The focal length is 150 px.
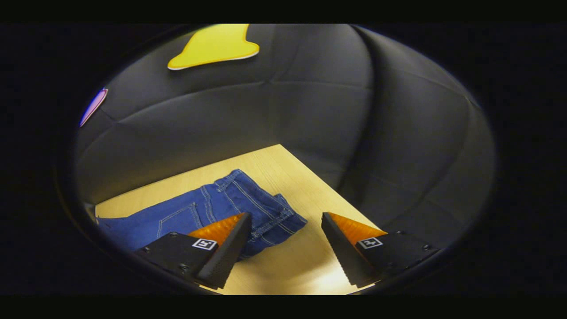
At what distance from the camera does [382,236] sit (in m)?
0.070

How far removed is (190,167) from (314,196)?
0.966 ft

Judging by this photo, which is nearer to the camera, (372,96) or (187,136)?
(187,136)

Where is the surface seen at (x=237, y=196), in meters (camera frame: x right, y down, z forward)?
(-0.073, 0.058, 0.205)

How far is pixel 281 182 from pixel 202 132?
201 millimetres

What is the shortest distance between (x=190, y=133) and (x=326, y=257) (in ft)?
1.121

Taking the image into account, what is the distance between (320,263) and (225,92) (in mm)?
348

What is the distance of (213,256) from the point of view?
6.1 cm

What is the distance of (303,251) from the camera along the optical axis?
0.514 feet

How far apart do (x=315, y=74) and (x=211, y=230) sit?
14.19 inches

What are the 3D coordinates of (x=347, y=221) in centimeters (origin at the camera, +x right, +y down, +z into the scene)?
(6.1, 6.3, 11.5)

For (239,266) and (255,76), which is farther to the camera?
(255,76)

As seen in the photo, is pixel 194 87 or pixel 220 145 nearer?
pixel 194 87

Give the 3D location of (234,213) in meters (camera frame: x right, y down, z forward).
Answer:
(-0.072, 0.082, 0.182)

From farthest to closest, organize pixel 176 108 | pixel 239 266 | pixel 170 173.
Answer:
pixel 170 173 → pixel 176 108 → pixel 239 266

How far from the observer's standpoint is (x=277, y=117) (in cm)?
31.7

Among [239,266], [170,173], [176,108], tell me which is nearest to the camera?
[239,266]

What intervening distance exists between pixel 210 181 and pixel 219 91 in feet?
0.677

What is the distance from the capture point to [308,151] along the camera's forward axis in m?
0.434

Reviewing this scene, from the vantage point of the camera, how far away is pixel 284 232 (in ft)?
0.562

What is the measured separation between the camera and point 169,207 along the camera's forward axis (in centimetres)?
18.0

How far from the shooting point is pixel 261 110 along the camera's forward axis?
0.938 feet

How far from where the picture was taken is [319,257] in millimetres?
147
